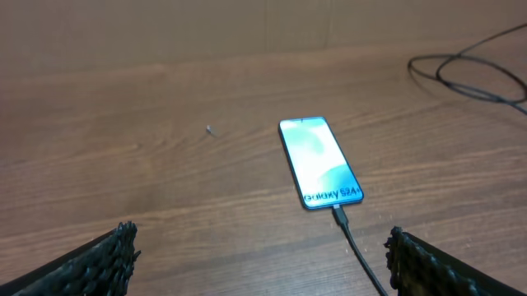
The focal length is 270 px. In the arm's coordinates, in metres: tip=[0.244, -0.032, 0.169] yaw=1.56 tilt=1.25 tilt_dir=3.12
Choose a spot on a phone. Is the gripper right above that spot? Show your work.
Phone: at (328, 187)
Spot straight below the gripper: below the image
Gap right in the image ~ 0.081 m
Gap up in the image ~ 0.154 m
Image right, in the arm's axes = (cos(yaw), sin(yaw)) = (cos(1.56), sin(1.56)) = (0.011, 1.000)
Image up, in the arm's axes = (-sin(yaw), cos(yaw)) = (-1.000, 0.011)
Move = gap right * image right + gap up * image up = 0.081 * (0.011, 1.000) + 0.154 * (-1.000, 0.011) = (-0.153, 0.083) m
New position = tip + move = (0.244, -0.032) + (-0.153, 0.083) = (0.091, 0.051) m
Distance to move = sqrt((-0.153)**2 + 0.083**2) = 0.174 m
Lined up (within 0.02 m)? 0.174 >= 0.02, so no
